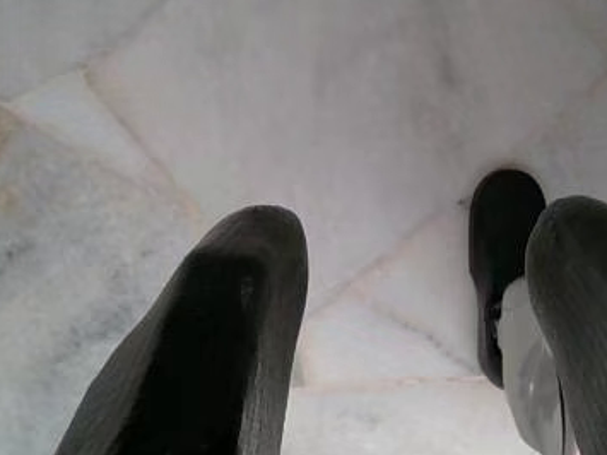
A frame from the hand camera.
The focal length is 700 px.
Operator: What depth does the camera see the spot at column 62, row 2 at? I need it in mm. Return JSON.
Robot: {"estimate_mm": 683}
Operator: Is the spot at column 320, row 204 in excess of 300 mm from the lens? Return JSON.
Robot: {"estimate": true}
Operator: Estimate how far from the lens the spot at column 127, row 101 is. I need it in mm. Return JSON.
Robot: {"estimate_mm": 682}
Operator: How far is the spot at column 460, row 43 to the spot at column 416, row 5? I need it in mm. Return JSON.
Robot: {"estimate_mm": 54}
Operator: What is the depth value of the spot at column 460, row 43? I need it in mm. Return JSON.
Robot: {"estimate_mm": 625}
